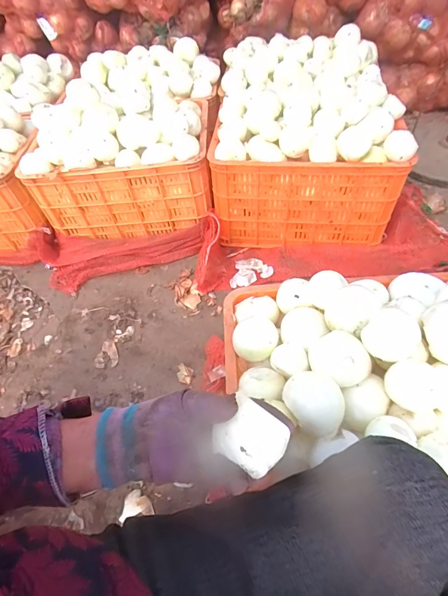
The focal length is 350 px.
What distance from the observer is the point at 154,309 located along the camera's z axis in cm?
97.8

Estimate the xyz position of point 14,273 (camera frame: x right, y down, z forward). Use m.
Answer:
(-0.717, -0.083, 1.208)

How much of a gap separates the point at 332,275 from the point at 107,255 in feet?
2.504

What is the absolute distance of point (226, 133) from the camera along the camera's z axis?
98.0cm

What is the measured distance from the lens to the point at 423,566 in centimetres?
27.8

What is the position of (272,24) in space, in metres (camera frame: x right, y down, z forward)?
(0.230, -1.295, 1.671)

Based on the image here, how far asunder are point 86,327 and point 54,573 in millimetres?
728

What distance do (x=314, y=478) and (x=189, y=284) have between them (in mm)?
741

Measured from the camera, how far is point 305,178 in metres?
0.937

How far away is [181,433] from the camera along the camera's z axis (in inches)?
12.08

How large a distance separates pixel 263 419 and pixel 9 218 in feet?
3.802

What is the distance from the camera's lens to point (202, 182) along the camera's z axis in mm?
982

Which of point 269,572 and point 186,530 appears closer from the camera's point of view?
point 269,572

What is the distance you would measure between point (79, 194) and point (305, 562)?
3.411 feet

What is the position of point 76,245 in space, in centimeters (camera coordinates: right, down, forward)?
(-47.1, -16.9, 113.1)

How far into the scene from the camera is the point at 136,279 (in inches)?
41.70

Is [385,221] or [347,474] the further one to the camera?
[385,221]

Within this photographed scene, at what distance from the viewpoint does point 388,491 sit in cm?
28.9

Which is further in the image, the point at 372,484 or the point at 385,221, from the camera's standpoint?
the point at 385,221

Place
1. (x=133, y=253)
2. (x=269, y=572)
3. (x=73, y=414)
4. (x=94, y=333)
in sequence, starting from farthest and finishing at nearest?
1. (x=133, y=253)
2. (x=94, y=333)
3. (x=73, y=414)
4. (x=269, y=572)

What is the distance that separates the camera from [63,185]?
39.90 inches

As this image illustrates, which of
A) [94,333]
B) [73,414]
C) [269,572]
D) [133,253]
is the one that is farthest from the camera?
[133,253]

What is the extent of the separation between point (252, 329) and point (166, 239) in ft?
2.086
